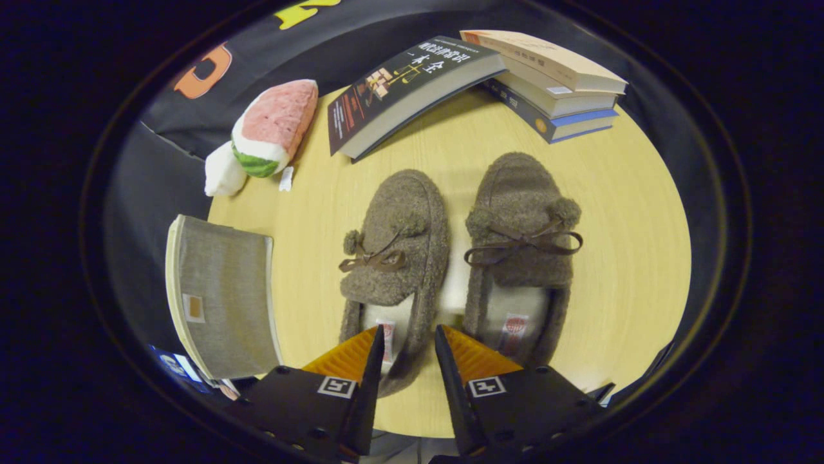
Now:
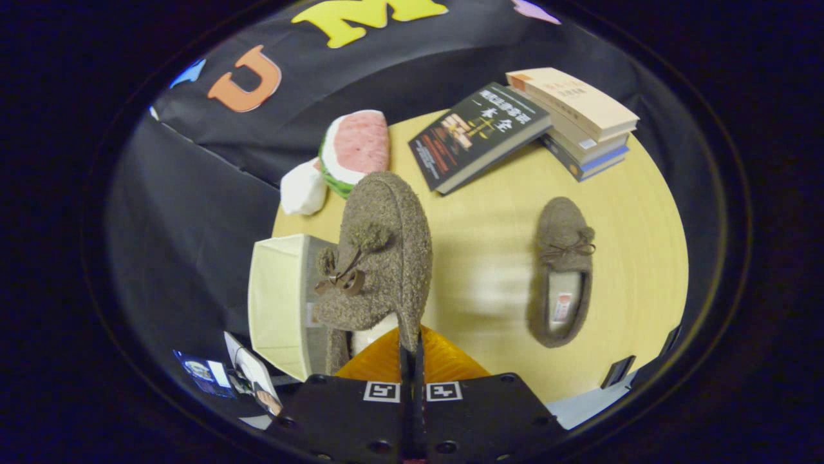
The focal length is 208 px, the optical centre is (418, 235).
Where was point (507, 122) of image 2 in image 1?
[439, 64]
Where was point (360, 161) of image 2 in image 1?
[263, 129]
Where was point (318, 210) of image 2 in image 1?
[239, 190]
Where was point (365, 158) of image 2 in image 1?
[270, 125]
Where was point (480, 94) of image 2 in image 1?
[418, 46]
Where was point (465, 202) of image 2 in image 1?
[380, 167]
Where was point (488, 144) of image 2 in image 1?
[407, 89]
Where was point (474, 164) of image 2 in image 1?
[387, 115]
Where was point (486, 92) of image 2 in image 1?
[426, 44]
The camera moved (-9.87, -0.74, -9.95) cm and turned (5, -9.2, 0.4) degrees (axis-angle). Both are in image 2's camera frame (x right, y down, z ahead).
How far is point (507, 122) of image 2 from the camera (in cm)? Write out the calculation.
Same point in image 1: (439, 64)
Lens distortion: too large to triangulate
Depth by eye ≈ 27.4 cm
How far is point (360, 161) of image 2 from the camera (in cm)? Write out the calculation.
Same point in image 1: (263, 129)
Lens distortion: too large to triangulate
Depth by eye ≈ 37.5 cm
